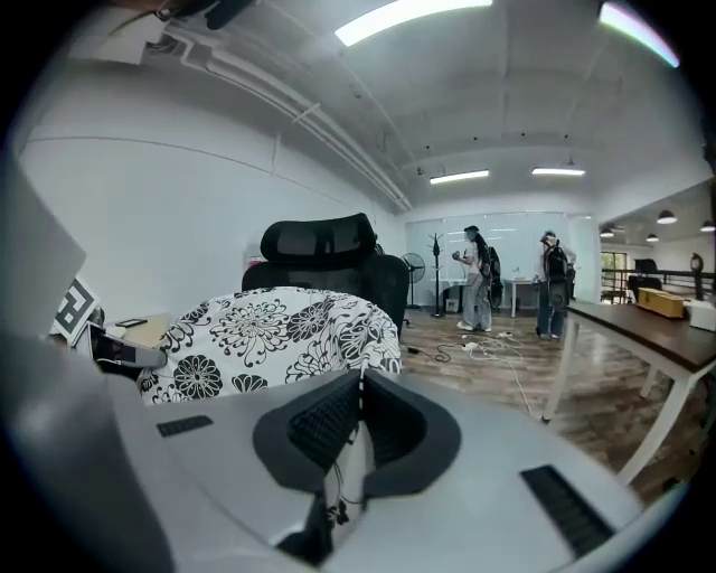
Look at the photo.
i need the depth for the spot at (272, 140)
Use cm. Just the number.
129.5
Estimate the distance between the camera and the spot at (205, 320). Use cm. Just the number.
19.3
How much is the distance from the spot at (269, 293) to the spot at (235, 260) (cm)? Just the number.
133.8
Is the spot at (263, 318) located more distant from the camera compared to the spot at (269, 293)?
no
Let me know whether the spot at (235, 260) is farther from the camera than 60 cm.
yes
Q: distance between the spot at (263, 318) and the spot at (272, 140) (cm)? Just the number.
203.1
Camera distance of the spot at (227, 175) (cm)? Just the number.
101.9
